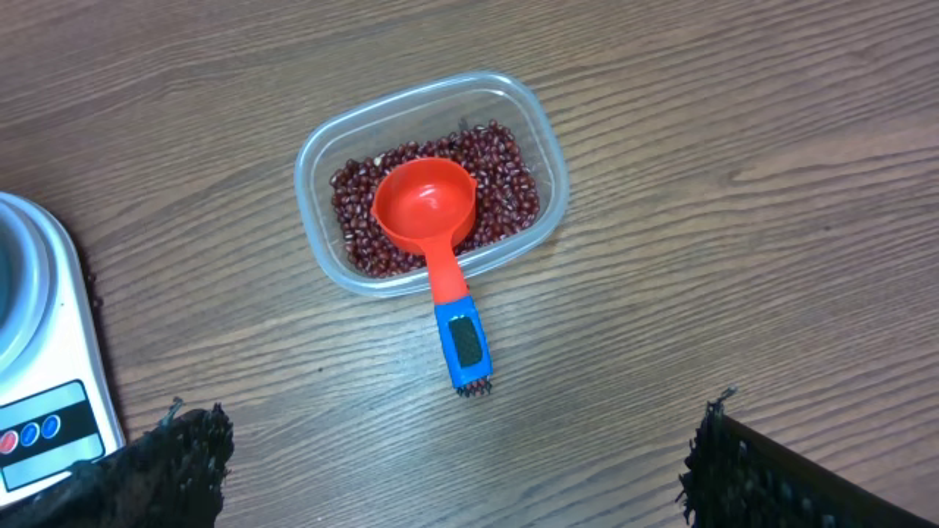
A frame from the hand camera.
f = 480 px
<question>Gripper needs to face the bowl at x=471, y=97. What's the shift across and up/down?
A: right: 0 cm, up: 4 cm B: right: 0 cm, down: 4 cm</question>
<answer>A</answer>
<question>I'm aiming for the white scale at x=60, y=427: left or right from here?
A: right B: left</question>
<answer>B</answer>
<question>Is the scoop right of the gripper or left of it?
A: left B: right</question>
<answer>A</answer>
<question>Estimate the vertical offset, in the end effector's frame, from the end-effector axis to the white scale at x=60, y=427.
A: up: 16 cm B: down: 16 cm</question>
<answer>B</answer>
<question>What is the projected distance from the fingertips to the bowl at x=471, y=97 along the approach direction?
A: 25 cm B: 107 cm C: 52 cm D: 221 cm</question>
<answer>A</answer>
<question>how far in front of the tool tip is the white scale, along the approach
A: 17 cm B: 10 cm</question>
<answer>A</answer>
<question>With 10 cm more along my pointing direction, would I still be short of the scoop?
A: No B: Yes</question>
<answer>B</answer>
